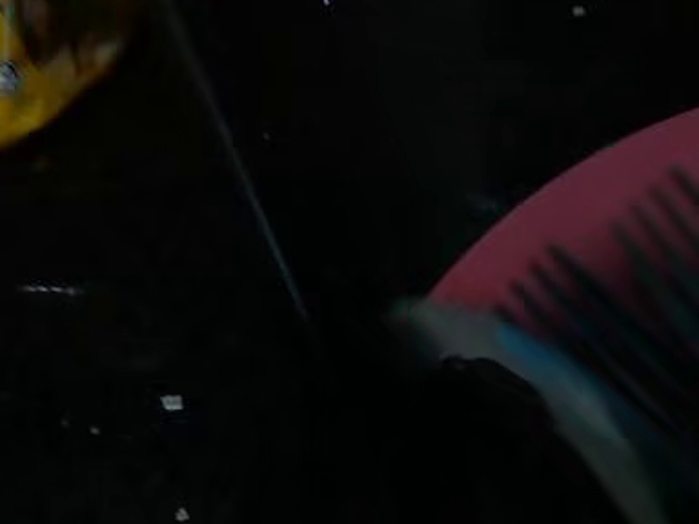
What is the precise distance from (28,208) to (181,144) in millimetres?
40

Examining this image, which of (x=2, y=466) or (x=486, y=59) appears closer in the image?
(x=2, y=466)

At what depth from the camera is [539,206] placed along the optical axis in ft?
0.370

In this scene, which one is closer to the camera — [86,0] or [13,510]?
[13,510]

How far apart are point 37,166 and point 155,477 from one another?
9.0 cm

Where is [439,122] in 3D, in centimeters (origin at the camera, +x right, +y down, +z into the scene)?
(2.2, -3.3, 17.8)

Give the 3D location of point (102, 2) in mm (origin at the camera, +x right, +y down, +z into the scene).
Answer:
(-62, -65, 188)

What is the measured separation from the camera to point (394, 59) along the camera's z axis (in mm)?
190

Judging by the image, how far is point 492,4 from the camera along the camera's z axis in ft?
0.641

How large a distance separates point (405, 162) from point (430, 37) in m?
0.040

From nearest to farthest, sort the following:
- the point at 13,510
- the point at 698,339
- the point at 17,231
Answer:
the point at 698,339
the point at 13,510
the point at 17,231

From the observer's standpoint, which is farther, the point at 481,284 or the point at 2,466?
the point at 2,466

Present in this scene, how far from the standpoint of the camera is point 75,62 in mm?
185

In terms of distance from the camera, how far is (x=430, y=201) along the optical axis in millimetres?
167

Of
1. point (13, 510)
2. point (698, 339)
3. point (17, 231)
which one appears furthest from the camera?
point (17, 231)

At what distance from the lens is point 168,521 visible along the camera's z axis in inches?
5.37

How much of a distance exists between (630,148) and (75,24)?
13.5 cm

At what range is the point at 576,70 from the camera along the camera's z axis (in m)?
0.180

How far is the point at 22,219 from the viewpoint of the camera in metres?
0.178

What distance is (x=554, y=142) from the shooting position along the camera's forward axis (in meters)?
0.171

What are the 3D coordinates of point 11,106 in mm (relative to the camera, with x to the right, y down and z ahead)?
(-81, -37, 179)

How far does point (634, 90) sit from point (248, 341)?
0.108m
